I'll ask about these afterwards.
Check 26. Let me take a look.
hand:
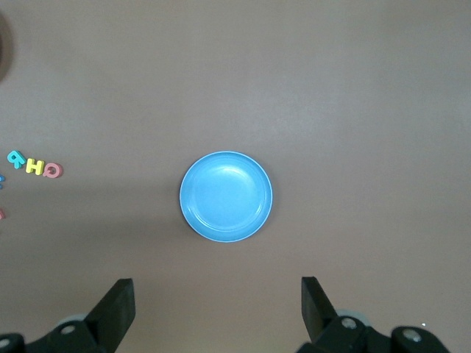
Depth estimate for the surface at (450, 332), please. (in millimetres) Around 682 millimetres
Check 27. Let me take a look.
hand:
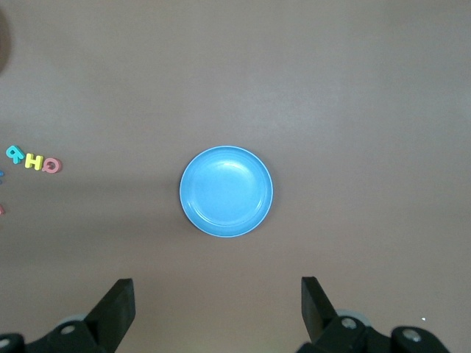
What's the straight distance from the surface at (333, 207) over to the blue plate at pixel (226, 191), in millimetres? Around 242 millimetres
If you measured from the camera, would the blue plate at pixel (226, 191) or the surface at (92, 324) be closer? The surface at (92, 324)
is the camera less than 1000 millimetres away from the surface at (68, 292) Yep
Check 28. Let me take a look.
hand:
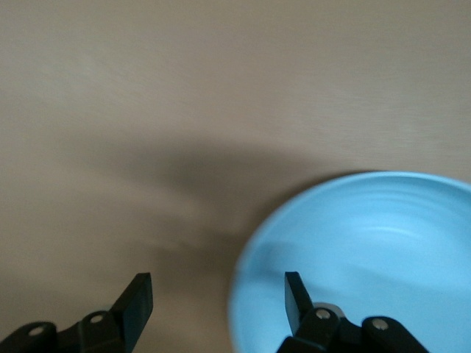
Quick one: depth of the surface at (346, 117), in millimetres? Around 187 millimetres
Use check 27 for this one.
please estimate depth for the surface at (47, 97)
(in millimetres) Around 592 millimetres
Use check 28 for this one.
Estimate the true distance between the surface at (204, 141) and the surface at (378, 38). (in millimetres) Around 132 millimetres
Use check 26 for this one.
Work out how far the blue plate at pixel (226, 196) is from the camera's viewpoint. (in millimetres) Around 625 millimetres
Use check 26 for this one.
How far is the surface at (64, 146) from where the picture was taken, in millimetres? Around 609 millimetres
